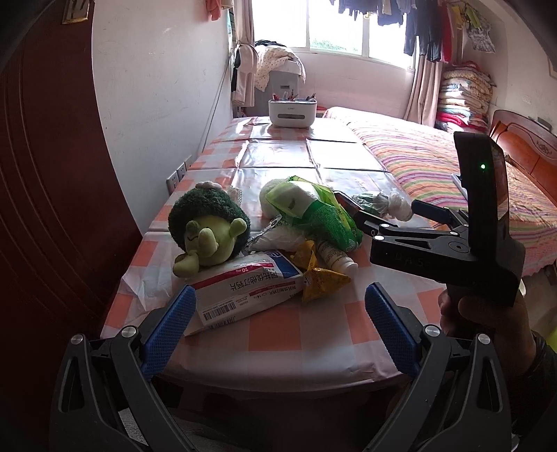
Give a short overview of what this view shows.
A table in a bedroom holds a cluster of items, including a dark green plush toy, a green packet and a red and white package. Behind it are a bed with a striped cover, a stack of folded fabric and clothes hanging by a bright window. Black gripper parts show in the foreground, with a hand at the right.
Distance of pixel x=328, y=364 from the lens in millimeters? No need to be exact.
188
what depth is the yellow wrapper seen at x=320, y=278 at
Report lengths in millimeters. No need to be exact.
232
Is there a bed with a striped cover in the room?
Yes, a bed with a striped cover is beside the table.
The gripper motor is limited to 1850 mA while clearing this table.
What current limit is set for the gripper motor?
1850 mA
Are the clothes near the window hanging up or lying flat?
Hanging up
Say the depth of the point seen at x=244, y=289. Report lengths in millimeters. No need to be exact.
230
